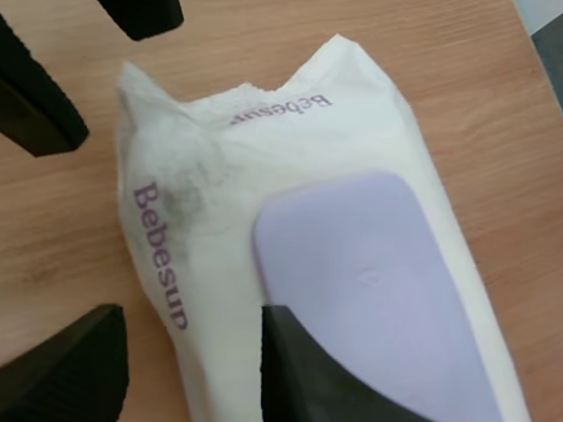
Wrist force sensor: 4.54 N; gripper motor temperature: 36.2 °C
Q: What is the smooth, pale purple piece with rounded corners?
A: A plastic lid
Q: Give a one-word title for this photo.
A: Wipes
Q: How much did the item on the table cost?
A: Can't tell from the photo
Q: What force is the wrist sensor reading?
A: The wrist force sensor reads 4.54 N.
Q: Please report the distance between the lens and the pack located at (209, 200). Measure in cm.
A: 16.0cm
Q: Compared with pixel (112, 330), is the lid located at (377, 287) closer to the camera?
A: No
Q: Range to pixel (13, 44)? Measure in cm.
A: 9.5cm
